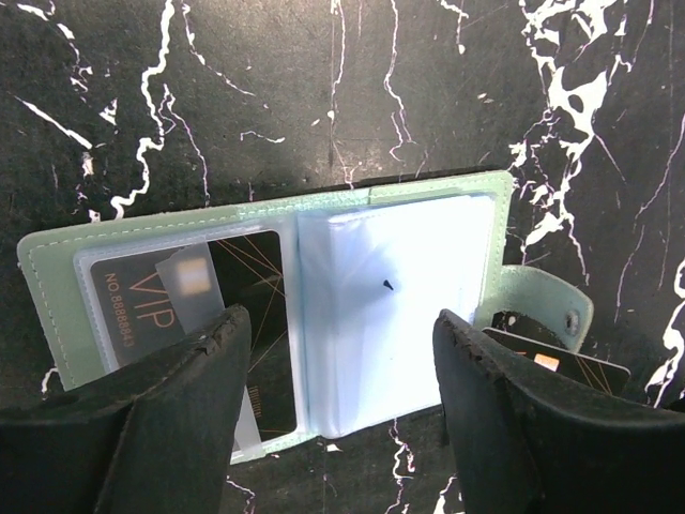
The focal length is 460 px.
**Question:** I need to know which is nearer the camera, the black VIP credit card near 132,305 or the card holder near 395,301.
**Answer:** The black VIP credit card

**Question:** How far is it from pixel 648,207 over to the card holder near 395,301?
**Answer:** 5.3 inches

**Question:** I'd like the distance from the camera to pixel 336,438.
**Answer:** 7.9 inches

**Question:** Do you think pixel 224,409 or pixel 387,332 is closer to the camera?
**Answer:** Pixel 224,409

**Question:** camera to pixel 648,207 longer than camera to pixel 125,198? Return a boolean.
**Answer:** True

**Question:** Which one is deeper in the image, pixel 585,209 or pixel 183,24?
**Answer:** Pixel 585,209

